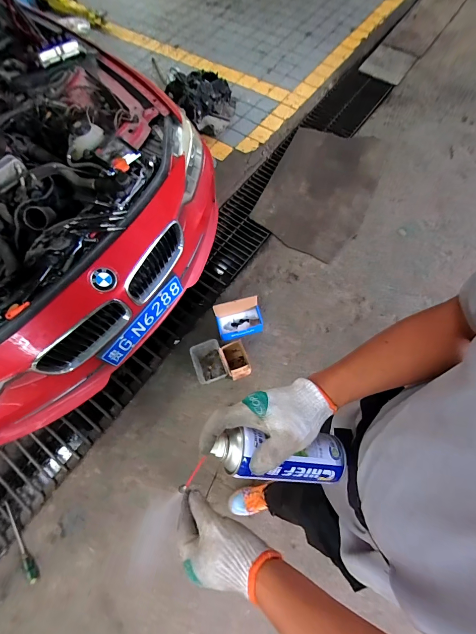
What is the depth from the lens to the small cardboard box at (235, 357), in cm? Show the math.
Edge pixels: (228, 343), (243, 378)
Physical size across the line of sight: about 19.7 cm
Apparent size = sqrt((243 - 228)^2 + (378 - 343)^2) = 38 px
Focal length: about 300 px
Depth = focal length * physical size / apparent size = 300 * 19.7 / 38 = 155.5 cm
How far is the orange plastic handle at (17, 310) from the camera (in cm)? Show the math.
Edge pixels: (5, 318), (27, 301)
Physical size across the line of sight: about 8.8 cm
Apparent size = sqrt((27 - 5)^2 + (318 - 301)^2) = 28 px
Depth = focal length * physical size / apparent size = 300 * 8.8 / 28 = 94.3 cm
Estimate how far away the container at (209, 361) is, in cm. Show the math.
Edge pixels: (201, 342), (215, 381)
Physical size across the line of sight: about 21.8 cm
Apparent size = sqrt((215 - 201)^2 + (381 - 342)^2) = 41 px
Depth = focal length * physical size / apparent size = 300 * 21.8 / 41 = 159.5 cm
